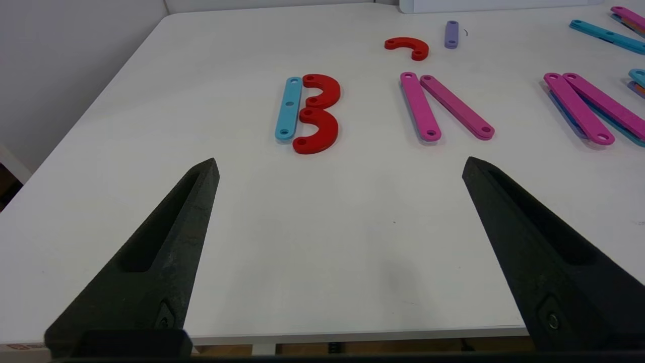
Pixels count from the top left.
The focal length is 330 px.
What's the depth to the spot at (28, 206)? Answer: Along the camera's viewing axis, the spot at (28, 206) is 0.298 meters out.
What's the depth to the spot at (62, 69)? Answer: Along the camera's viewing axis, the spot at (62, 69) is 0.423 meters out.
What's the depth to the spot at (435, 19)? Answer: Along the camera's viewing axis, the spot at (435, 19) is 0.513 meters out.
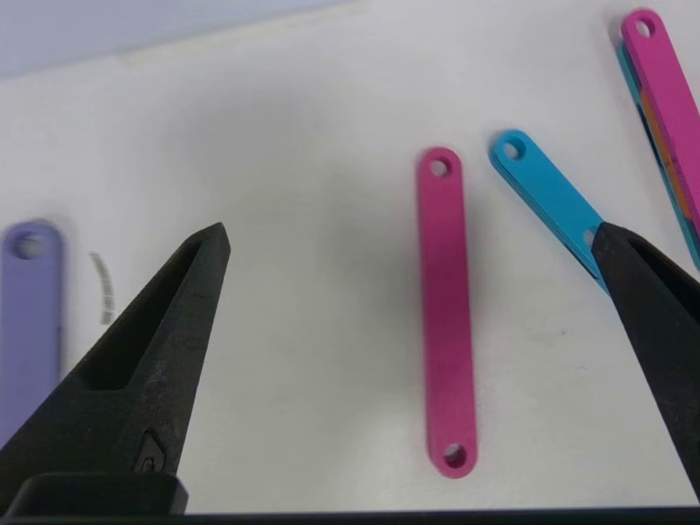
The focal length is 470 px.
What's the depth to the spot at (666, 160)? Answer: Along the camera's viewing axis, the spot at (666, 160) is 0.202 meters out.
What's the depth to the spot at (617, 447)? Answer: Along the camera's viewing axis, the spot at (617, 447) is 0.190 meters out.
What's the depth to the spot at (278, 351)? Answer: Along the camera's viewing axis, the spot at (278, 351) is 0.184 meters out.
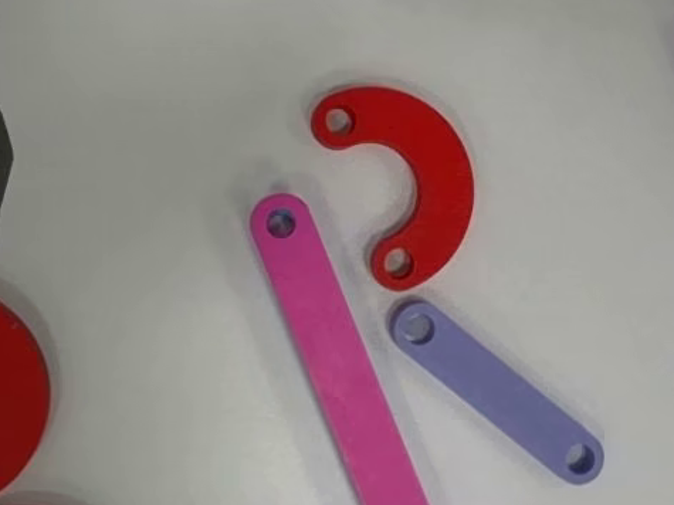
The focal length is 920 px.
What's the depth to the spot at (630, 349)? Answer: Along the camera's viewing axis, the spot at (630, 349) is 0.325 meters out.
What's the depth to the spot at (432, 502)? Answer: Along the camera's viewing axis, the spot at (432, 502) is 0.316 meters out.
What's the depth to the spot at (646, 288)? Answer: Along the camera's viewing axis, the spot at (646, 288) is 0.325 meters out.
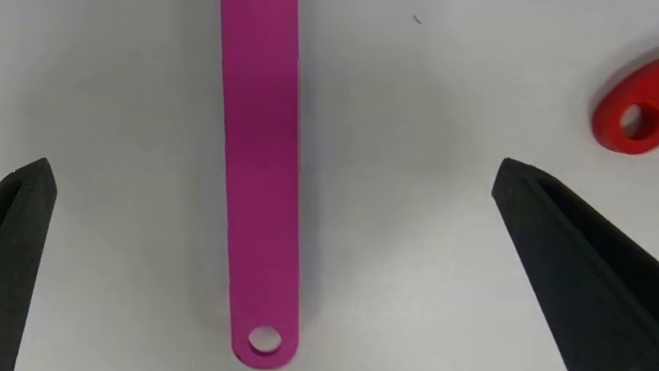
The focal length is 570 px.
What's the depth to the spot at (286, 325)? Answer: Along the camera's viewing axis, the spot at (286, 325) is 0.161 meters out.
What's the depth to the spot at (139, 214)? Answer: Along the camera's viewing axis, the spot at (139, 214) is 0.166 meters out.
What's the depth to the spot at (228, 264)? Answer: Along the camera's viewing axis, the spot at (228, 264) is 0.155 meters out.
